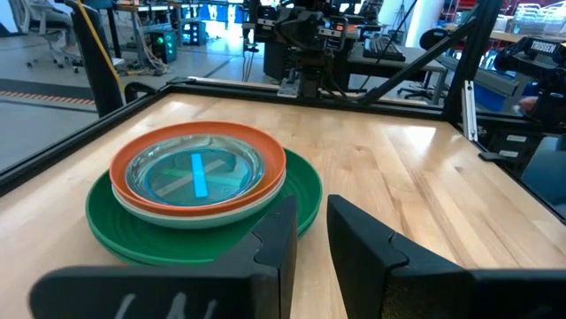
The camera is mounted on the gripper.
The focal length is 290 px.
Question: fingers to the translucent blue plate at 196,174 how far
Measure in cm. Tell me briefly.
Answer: My estimate: 26.3 centimeters.

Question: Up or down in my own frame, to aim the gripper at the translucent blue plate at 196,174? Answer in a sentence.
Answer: You'd move down.

